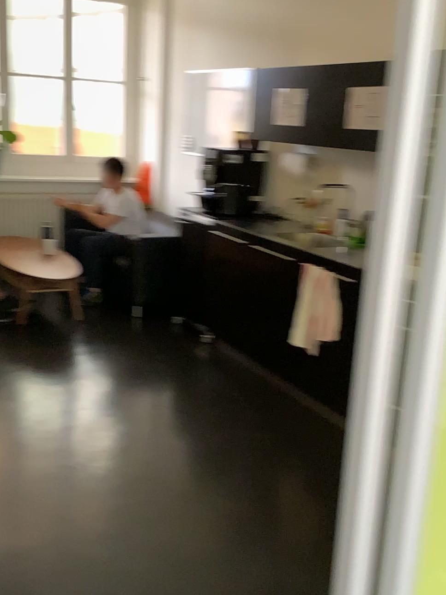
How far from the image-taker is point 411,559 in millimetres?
1133

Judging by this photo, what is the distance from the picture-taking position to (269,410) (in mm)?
4112

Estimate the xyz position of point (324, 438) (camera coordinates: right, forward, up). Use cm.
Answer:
(52, 374, -71)

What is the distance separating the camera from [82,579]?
8.29 ft

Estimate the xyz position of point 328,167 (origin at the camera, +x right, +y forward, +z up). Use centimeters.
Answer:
(64, 450, 79)

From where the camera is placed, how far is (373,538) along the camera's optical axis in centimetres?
118

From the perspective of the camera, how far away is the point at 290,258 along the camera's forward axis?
4.21 m

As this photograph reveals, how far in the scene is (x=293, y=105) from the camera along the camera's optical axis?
462 cm

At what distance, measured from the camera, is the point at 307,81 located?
4.41 m

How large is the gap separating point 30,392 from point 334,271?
5.99 feet

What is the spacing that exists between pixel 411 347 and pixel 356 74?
3423 millimetres

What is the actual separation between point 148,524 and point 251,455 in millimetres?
796

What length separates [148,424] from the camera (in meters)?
3.84

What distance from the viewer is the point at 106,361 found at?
473 cm

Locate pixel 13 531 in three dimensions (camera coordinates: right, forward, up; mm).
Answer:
(-800, 2784, -892)
